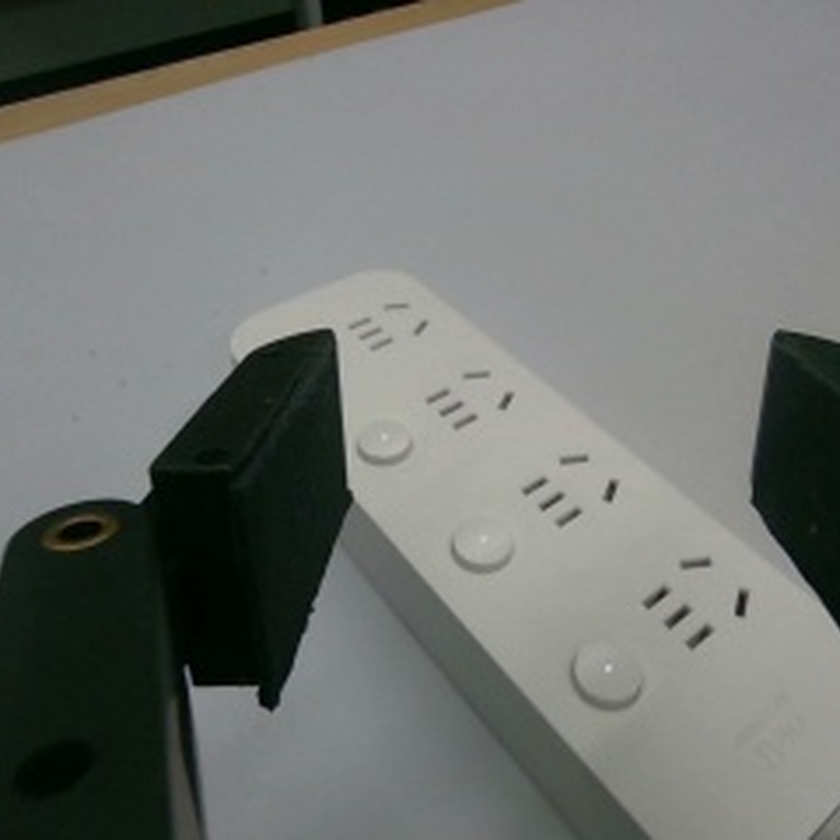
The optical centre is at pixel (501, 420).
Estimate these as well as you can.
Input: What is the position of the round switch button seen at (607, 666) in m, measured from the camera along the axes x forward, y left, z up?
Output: (0.160, -0.022, -0.052)
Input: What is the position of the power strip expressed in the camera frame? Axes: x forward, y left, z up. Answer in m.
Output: (0.161, -0.033, -0.054)
